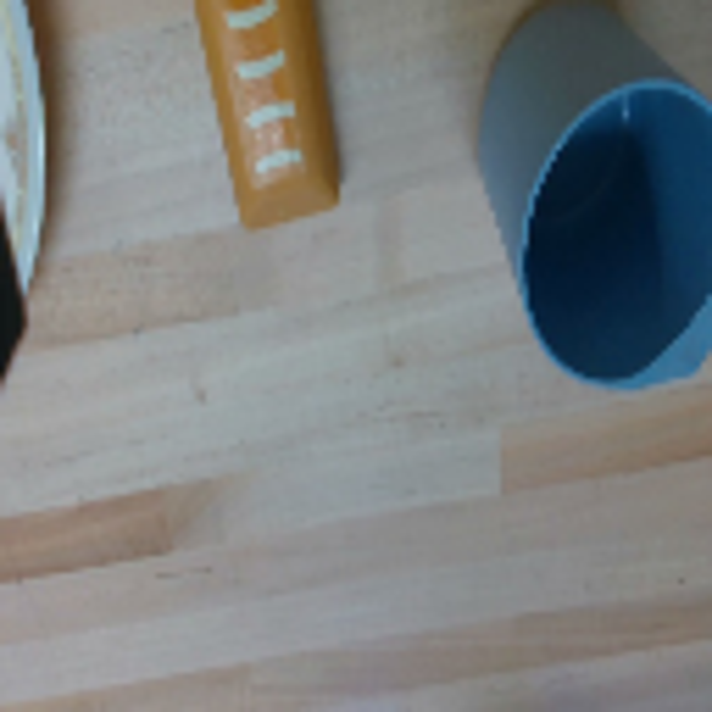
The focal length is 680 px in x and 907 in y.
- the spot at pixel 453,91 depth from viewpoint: 31.9 cm
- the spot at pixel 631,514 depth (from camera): 39.6 cm
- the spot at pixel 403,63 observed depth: 31.5 cm
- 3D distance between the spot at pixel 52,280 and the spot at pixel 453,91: 20.9 cm
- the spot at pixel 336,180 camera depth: 32.0 cm
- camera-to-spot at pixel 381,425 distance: 37.5 cm
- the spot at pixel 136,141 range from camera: 32.4 cm
